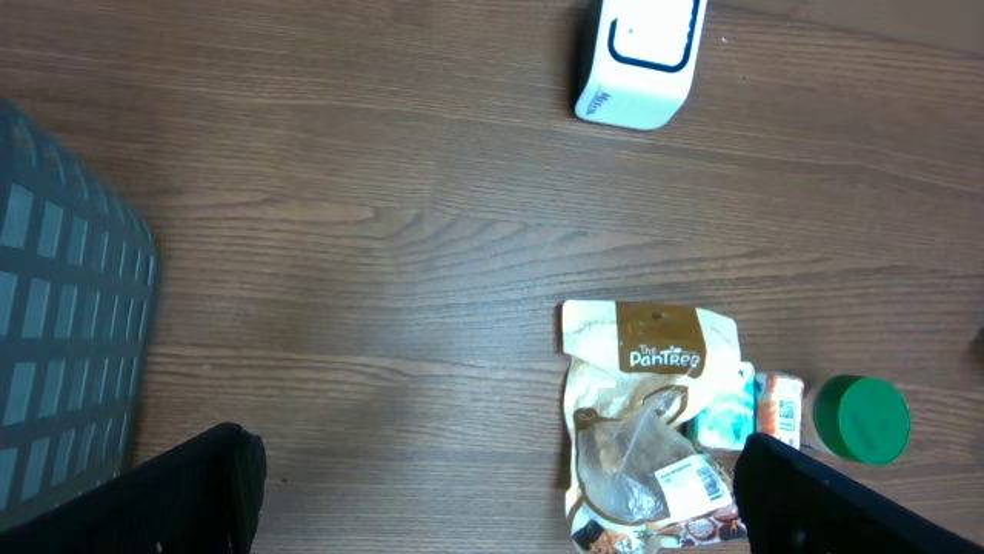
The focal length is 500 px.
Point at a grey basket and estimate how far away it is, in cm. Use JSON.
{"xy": [80, 256], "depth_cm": 25.4}
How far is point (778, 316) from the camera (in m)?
0.474
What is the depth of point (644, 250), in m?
0.459
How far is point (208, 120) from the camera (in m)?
0.407
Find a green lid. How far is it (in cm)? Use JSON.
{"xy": [858, 410], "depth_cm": 37.8}
